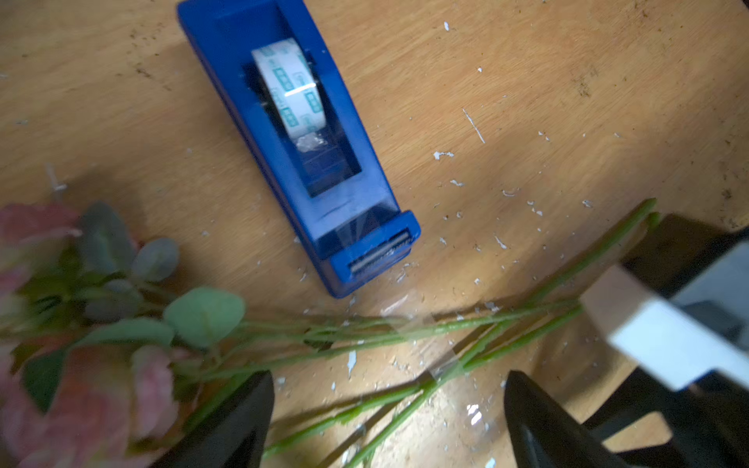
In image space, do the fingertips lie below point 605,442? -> no
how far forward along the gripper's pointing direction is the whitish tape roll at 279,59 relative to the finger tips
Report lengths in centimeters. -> 6.9 centimeters
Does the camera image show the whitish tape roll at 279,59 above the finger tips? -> yes
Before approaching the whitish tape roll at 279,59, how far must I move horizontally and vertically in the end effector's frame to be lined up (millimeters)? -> 43 millimeters to the left / 101 millimeters up
